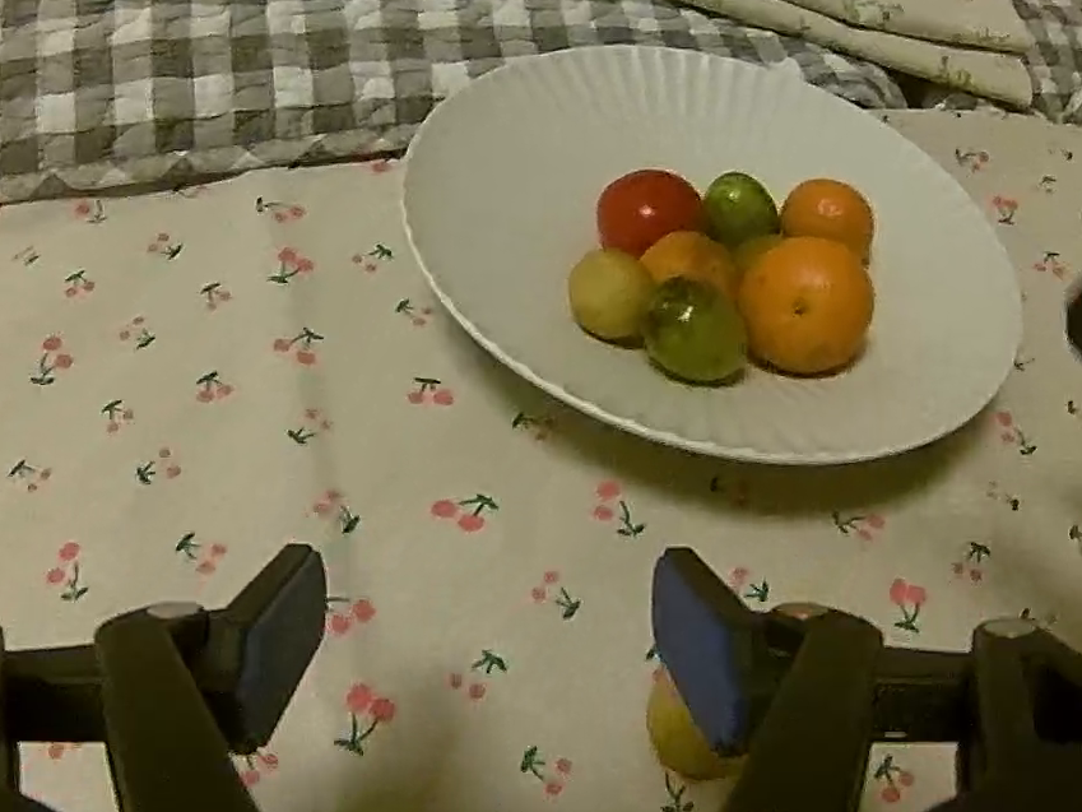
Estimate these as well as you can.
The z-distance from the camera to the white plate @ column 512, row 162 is 32.9 cm.
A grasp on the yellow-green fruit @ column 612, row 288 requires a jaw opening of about 2.4 cm.
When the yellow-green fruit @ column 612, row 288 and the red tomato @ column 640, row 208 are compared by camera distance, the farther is the red tomato.
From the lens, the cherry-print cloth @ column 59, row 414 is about 26.3 cm away.
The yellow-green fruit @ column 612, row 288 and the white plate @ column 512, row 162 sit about 8.0 cm from each other.
